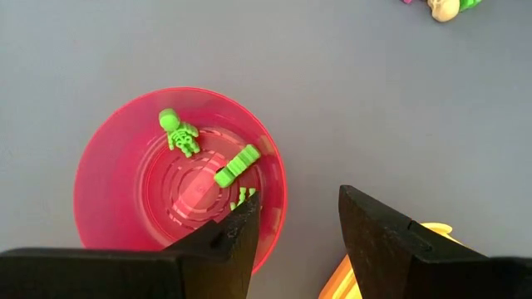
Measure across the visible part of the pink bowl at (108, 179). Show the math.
Physical span: about 11.4 cm
Opposite edges: (81, 158), (286, 189)
Span in pixels = sqrt((286 - 81)^2 + (189 - 158)^2) = 207 px
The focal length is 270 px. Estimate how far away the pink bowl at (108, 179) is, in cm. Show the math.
Depth = focal length * physical span / span in pixels = 270 * 11.4 / 207 = 14.9 cm
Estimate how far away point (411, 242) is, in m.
0.063
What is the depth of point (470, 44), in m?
0.196
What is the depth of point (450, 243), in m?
0.063
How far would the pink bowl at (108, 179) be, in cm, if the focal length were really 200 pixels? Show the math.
Depth = focal length * physical span / span in pixels = 200 * 11.4 / 207 = 11.0 cm
